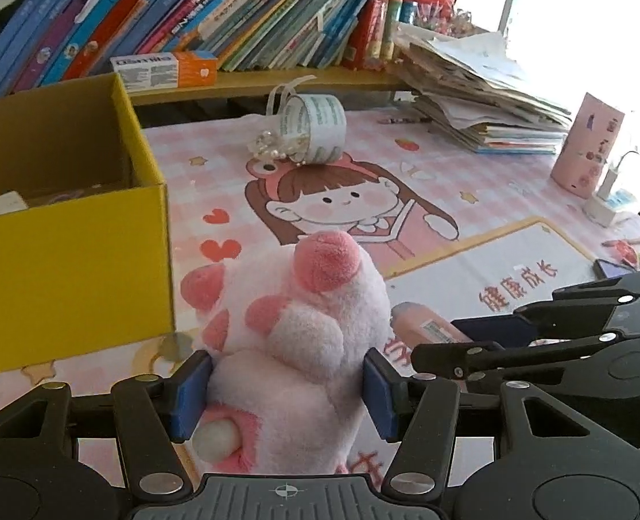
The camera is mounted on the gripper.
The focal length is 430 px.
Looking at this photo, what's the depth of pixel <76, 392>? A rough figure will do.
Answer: Around 0.23 m.
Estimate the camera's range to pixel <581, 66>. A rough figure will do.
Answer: Around 0.71 m.
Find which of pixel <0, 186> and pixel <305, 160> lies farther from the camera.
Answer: Pixel <305, 160>.
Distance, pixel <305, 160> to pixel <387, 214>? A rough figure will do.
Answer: Around 0.11 m.
